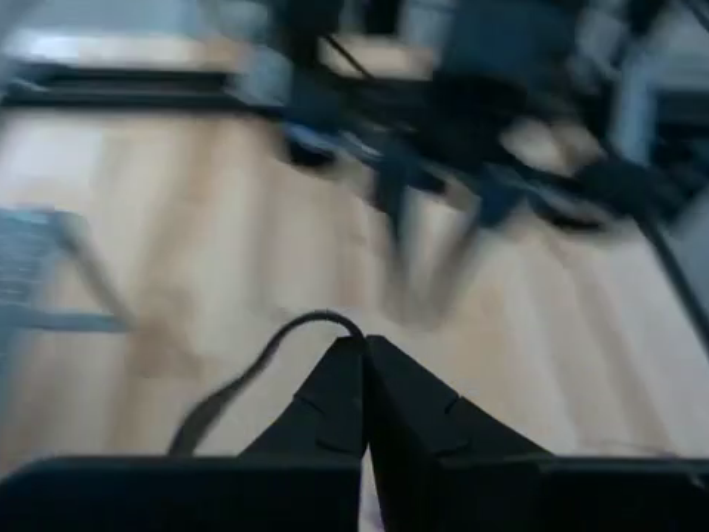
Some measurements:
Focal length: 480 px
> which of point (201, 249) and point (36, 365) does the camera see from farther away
point (201, 249)
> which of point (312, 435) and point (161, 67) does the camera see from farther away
point (161, 67)
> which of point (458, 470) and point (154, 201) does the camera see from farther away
point (154, 201)
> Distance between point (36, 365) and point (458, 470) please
approximately 42 centimetres
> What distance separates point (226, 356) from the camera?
approximately 39 centimetres
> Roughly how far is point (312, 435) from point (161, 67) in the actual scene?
approximately 66 centimetres
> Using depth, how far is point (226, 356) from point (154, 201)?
approximately 20 centimetres
